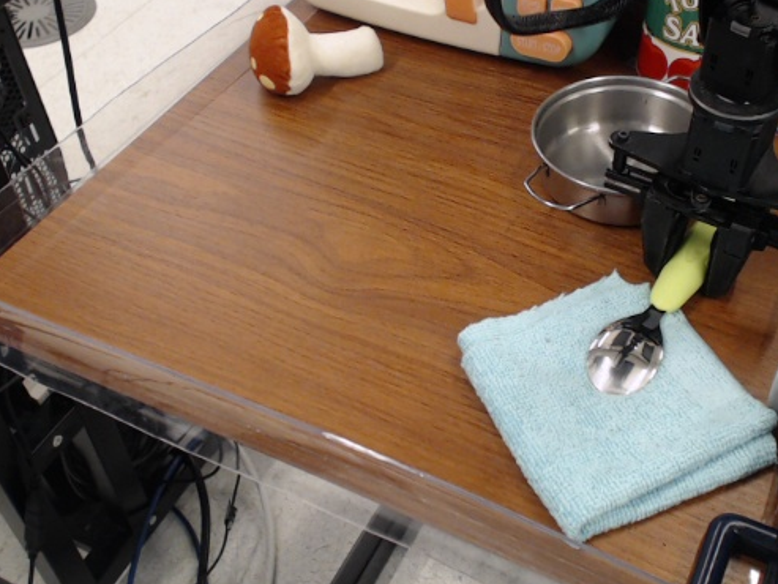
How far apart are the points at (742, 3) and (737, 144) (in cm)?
5.7
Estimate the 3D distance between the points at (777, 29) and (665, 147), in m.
0.09
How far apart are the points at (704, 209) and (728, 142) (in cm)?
4.6
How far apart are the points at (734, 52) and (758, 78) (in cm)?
1.4
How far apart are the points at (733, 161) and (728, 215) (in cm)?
3.6
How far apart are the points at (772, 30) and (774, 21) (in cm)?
0.7
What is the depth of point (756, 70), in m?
0.37
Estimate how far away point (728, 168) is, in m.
0.41
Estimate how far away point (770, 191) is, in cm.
41.9
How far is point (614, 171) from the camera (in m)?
0.46
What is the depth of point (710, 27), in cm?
37.6
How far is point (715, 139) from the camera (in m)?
0.41
